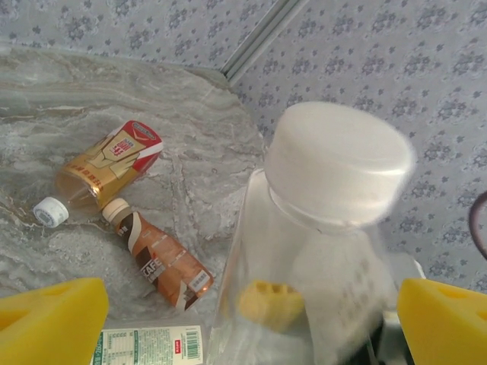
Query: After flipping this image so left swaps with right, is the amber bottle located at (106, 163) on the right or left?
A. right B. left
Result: A
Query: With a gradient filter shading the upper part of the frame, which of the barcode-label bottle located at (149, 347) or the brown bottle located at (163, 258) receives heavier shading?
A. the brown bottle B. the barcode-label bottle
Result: A
